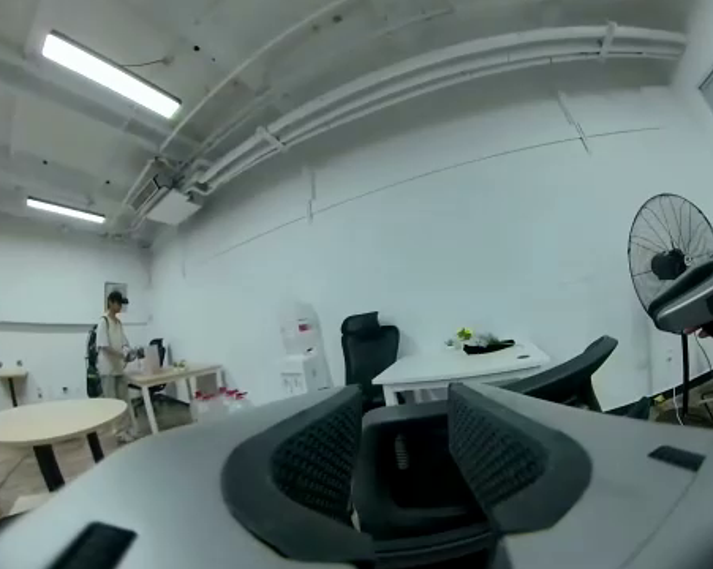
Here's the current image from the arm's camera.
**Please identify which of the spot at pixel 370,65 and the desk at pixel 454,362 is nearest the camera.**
the desk at pixel 454,362

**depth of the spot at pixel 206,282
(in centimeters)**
362 cm

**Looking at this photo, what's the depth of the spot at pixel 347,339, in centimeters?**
219 cm

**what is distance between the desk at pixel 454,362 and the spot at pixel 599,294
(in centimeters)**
129 cm

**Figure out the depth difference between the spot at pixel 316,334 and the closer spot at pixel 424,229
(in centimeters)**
45 cm

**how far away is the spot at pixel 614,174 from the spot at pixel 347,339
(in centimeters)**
282 cm

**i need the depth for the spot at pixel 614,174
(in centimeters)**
119 cm

